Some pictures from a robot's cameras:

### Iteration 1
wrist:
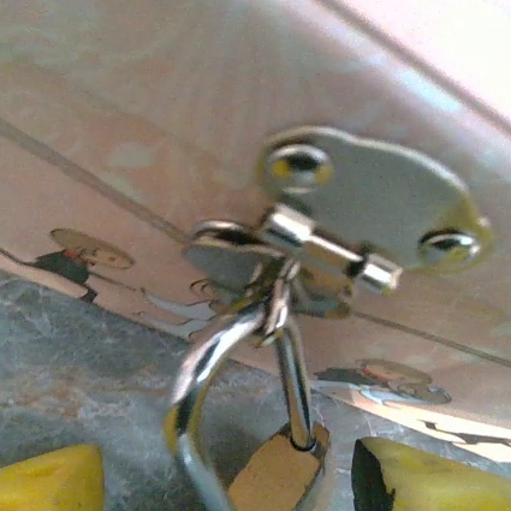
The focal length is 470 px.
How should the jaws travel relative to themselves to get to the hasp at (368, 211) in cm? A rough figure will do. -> Right 1 centimetre, up 6 centimetres and back 3 centimetres.
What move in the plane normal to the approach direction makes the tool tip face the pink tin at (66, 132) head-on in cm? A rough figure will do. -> Left 2 centimetres and up 7 centimetres.

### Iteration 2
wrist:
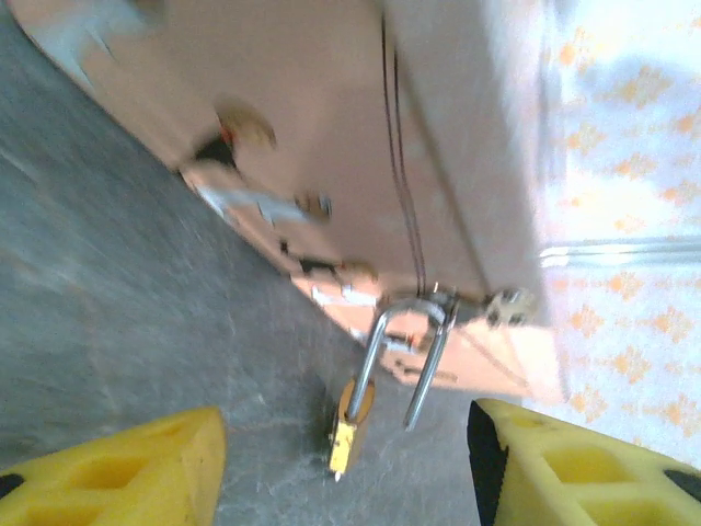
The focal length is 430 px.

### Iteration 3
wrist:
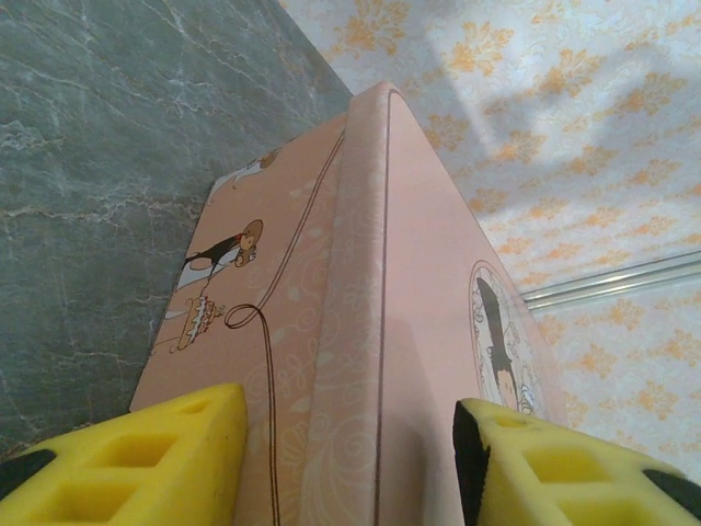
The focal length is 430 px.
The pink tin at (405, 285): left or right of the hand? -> Right.
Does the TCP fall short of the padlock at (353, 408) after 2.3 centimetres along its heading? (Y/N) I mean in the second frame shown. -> Y.
